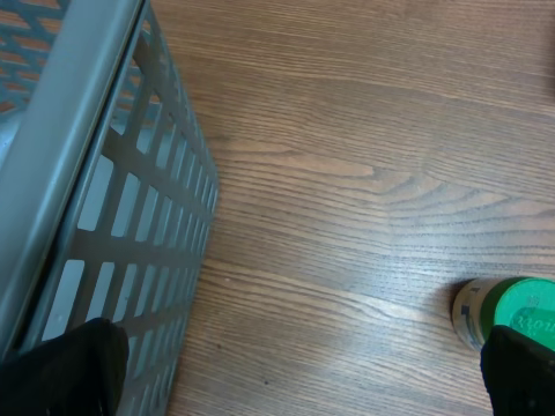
How far does the hand need to go straight ahead to be even with the grey plastic basket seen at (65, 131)? Tell me briefly.
Answer:
Looks like 17 mm.
Looking at this wrist-camera photo, should the end effector go up or down to be pointed right at the grey plastic basket? Tell me briefly.
Answer:
Up, toward the grey plastic basket.
Need the left-right offset of the grey plastic basket wrt the fingertips. Tell me briefly.
Answer:
Just about 55 mm to the left.
